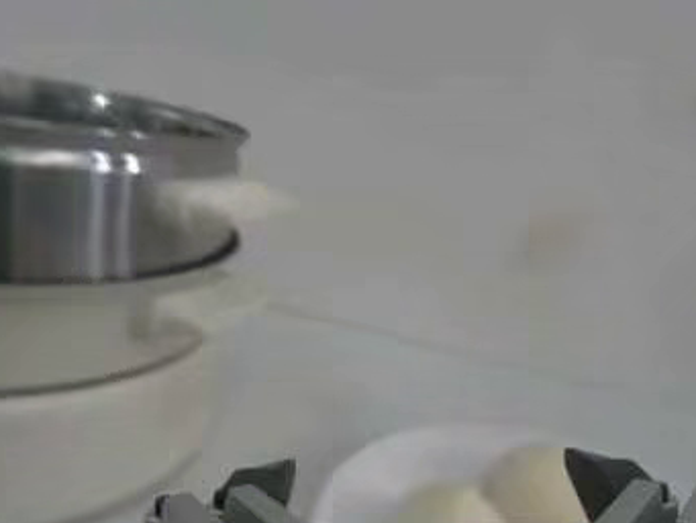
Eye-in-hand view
Q: camera to the spot at pixel <345, 3> distance pls
A: Approximately 684 mm.
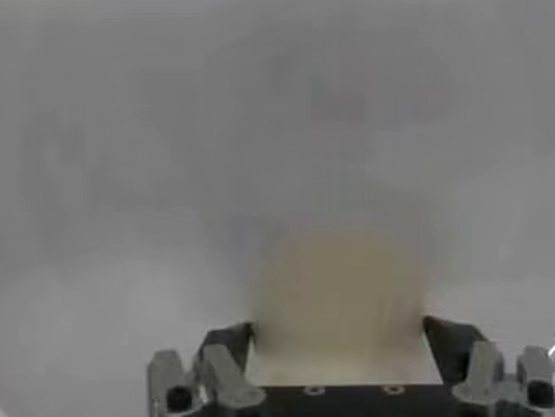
Q: camera to the spot at pixel <74, 120> distance pls
A: Approximately 221 mm.
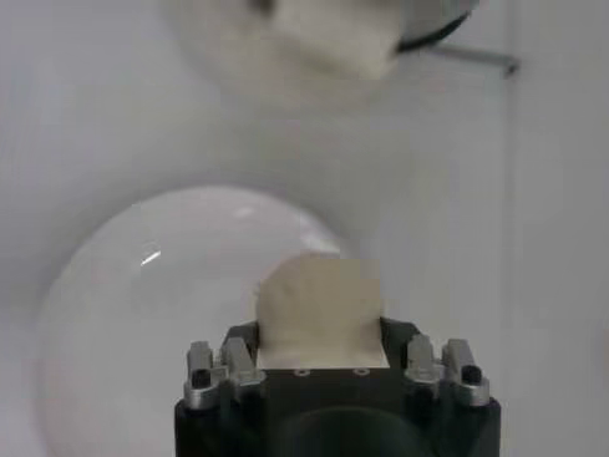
Q: camera to the spot at pixel <92, 192> distance pls
A: Approximately 371 mm.
